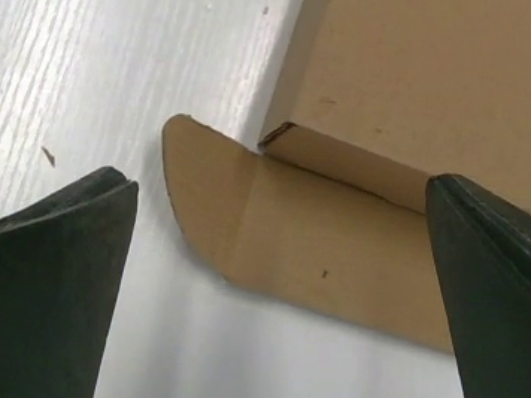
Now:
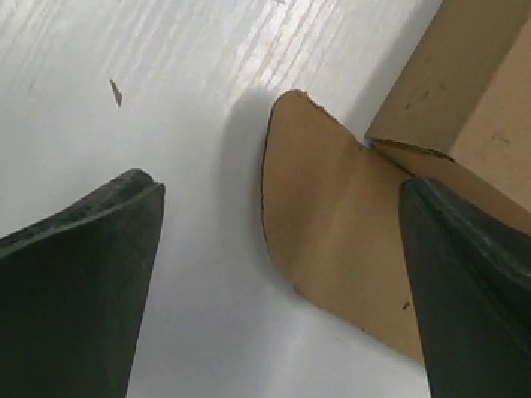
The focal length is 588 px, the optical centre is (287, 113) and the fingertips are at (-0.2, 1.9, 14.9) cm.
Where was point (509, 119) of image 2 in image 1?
[330, 86]
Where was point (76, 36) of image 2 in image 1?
[11, 121]
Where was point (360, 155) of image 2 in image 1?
[255, 161]
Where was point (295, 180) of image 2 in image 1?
[200, 187]
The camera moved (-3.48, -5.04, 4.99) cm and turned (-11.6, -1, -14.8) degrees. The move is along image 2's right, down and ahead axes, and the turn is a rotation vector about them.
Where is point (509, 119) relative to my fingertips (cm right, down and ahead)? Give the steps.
In image 1: (330, 86)
Lens distortion: small
With the camera's turn undone = (330, 86) rotated by (11.6, 1, 14.8) degrees = (363, -21)
Parallax in x = 363 − 509 = -146 px
Pixels from centre = 363 − 287 = 76 px
Depth = (focal length × move right − pixels from centre × move ahead) ÷ parallax = (588 × (-3.48) − 76 × 4.99) ÷ (-146) = (-2046.24 − 379.24) ÷ (-146) = -2425.48 ÷ (-146) = 16.6 cm
Right of the camera = (x − centre x) × depth ÷ focal length = (509 − 287) × 16.6 ÷ 588 = 6.3 cm
Down from the camera = (y − centre y) × depth ÷ focal length = (119 − 113) × 16.6 ÷ 588 = 0.2 cm
From the fingertips = (right, down, depth) − fingertips = (6.3, 0.2, 16.6) − (-0.2, 1.9, 14.9) = (6.5, -1.7, 1.7) cm
If I closed now, would that point be between the fingertips? no
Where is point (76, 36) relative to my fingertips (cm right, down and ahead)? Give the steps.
In image 1: (11, 121)
Lens distortion: small
With the camera's turn undone = (11, 121) rotated by (11.6, 1, 14.8) degrees = (38, -70)
Parallax in y = -70 − 36 = -106 px
Pixels from centre = -70 − 113 = -183 px
Depth = (focal length × move down − pixels from centre × move ahead) ÷ parallax = (588 × (-5.04) − (-183) × 4.99) ÷ (-106) = (-2963.52 − (-913.17)) ÷ (-106) = -2050.35 ÷ (-106) = 19.3 cm
Right of the camera = (x − centre x) × depth ÷ focal length = (76 − 287) × 19.3 ÷ 588 = -6.9 cm
Down from the camera = (y − centre y) × depth ÷ focal length = (36 − 113) × 19.3 ÷ 588 = -2.5 cm
From the fingertips = (right, down, depth) − fingertips = (-6.9, -2.5, 19.3) − (-0.2, 1.9, 14.9) = (-6.7, -4.4, 4.4) cm
If I closed now, would that point be between the fingertips? no
